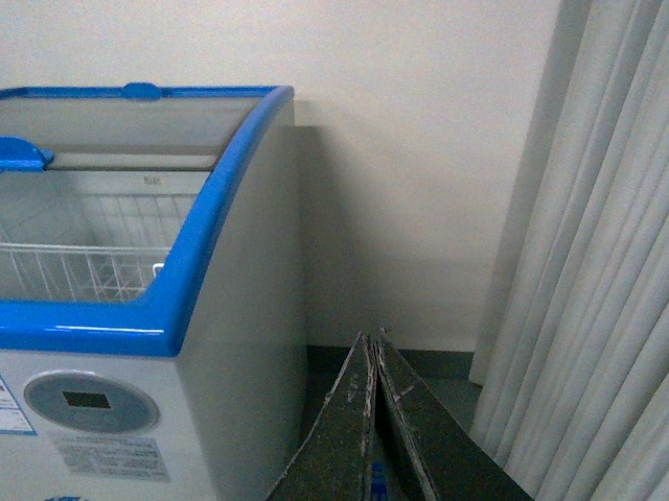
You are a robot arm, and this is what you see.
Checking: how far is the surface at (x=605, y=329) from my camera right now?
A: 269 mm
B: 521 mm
B: 521 mm
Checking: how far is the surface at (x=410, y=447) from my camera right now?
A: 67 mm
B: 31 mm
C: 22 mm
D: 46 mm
A: 67 mm
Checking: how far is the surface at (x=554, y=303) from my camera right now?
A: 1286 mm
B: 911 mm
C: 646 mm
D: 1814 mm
C: 646 mm
